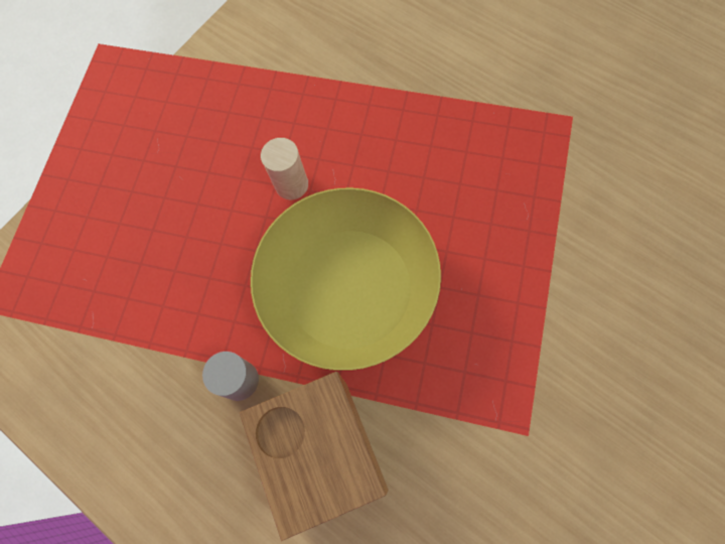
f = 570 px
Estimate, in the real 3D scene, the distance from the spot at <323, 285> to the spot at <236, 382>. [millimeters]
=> 102 millimetres.
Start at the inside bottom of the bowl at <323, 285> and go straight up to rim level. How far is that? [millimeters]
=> 36 millimetres.
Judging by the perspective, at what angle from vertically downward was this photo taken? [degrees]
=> 18 degrees.
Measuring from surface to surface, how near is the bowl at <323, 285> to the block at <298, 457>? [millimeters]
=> 4 millimetres.
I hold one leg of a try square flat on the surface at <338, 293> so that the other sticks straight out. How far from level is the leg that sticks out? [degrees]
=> 90 degrees.
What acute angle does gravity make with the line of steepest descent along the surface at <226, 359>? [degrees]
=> 90 degrees.
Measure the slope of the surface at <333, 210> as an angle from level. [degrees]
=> 58 degrees.
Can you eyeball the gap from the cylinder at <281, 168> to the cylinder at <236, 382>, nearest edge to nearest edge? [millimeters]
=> 141 millimetres.
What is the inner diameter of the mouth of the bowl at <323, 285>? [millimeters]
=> 138 millimetres.
